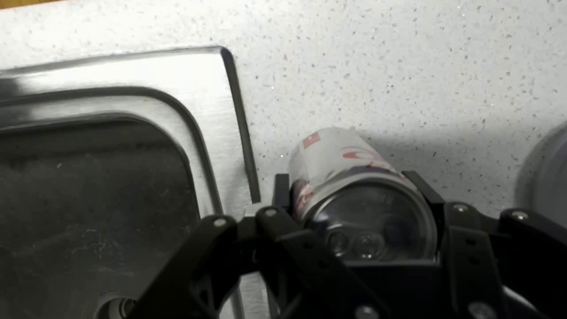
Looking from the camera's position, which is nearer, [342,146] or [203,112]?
[342,146]

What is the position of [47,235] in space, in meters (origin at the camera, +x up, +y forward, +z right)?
(-0.101, 0.406, -0.301)

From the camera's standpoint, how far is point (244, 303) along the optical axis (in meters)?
0.265

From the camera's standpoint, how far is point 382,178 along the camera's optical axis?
5.09 inches

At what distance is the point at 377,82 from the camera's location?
0.225 meters

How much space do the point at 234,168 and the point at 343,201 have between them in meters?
0.126

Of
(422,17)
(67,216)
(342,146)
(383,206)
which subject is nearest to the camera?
(383,206)

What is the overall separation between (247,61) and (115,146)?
8.80 inches

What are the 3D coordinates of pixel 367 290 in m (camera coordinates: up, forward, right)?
(-0.032, 0.076, 0.019)

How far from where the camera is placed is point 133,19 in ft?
0.729

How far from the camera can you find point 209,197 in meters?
0.247

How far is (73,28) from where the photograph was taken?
0.225 metres

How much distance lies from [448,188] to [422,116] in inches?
2.30

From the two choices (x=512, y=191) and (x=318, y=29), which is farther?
(x=512, y=191)

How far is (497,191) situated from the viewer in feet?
0.789

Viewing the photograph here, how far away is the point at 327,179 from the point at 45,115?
0.228 meters

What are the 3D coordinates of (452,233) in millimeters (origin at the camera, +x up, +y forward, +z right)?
(-24, 98, 51)

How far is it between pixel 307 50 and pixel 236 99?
6.0 centimetres

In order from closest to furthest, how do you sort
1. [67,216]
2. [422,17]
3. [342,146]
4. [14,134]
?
[342,146], [422,17], [14,134], [67,216]

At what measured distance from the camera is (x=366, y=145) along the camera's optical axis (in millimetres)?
177

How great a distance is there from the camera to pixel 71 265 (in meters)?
0.416

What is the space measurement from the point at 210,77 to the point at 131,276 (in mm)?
320

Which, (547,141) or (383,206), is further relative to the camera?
(547,141)
